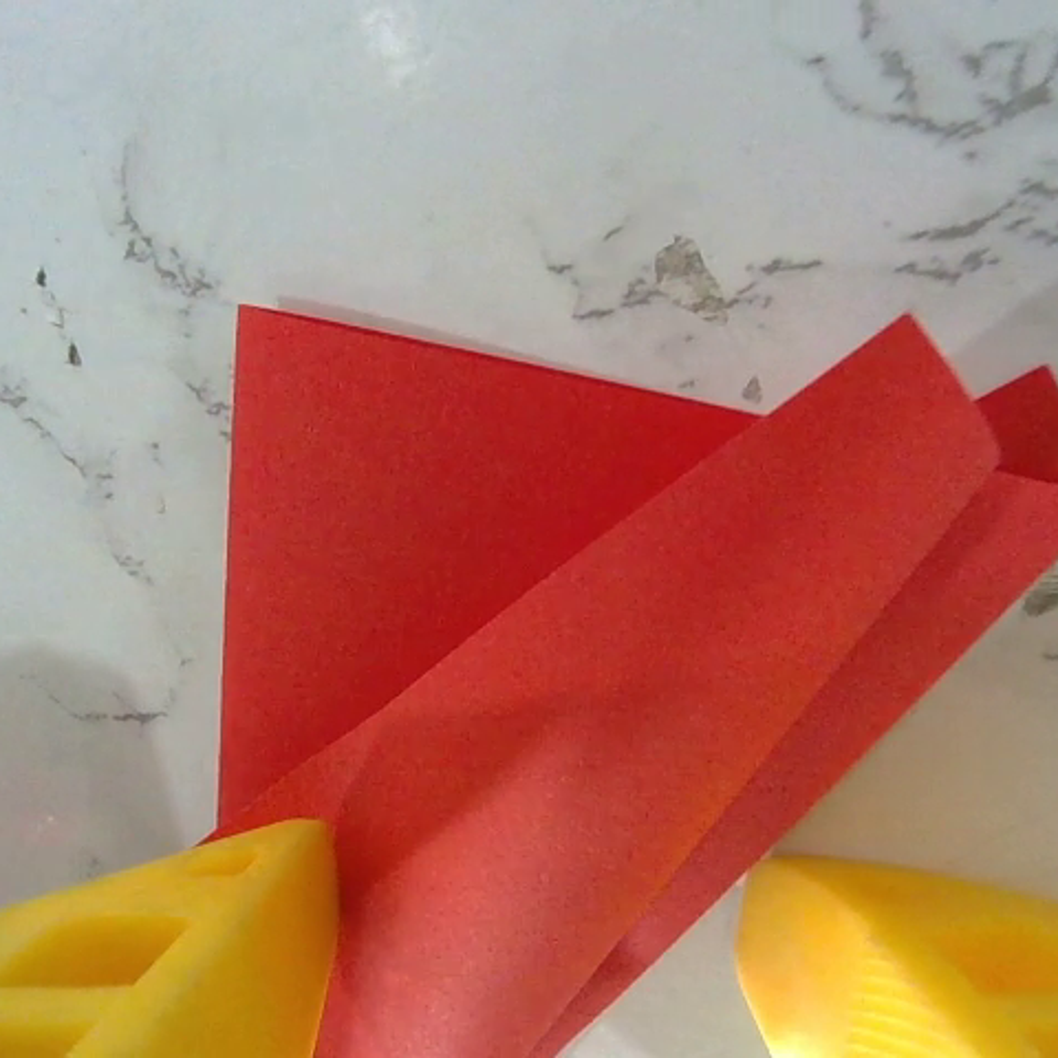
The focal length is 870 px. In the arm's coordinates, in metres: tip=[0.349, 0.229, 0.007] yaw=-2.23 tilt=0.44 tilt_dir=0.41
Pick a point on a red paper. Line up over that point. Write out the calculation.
Red paper: at (565, 633)
Going straight down, the gripper lands at: (562, 871)
Offset right in the picture ≈ 0.004 m
Offset up in the picture ≈ 0.029 m
Picture right, in the arm's axes = (cos(yaw), sin(yaw)) = (cos(-2.23), sin(-2.23)) = (-0.612, -0.790)
Picture up, in the arm's axes = (-sin(yaw), cos(yaw)) = (0.790, -0.612)
Move = offset right × picture right + offset up × picture up = 0.004 × (-0.612, -0.790) + 0.029 × (0.790, -0.612) = (0.020, -0.021) m
Target = tip + move = (0.349, 0.229) + (0.020, -0.021) = (0.369, 0.208) m
Length of the move = √(0.020² + (-0.021)²) = 0.029 m
Lined up to begin with (within 0.02 m)? 0.029 ≥ 0.02, so no
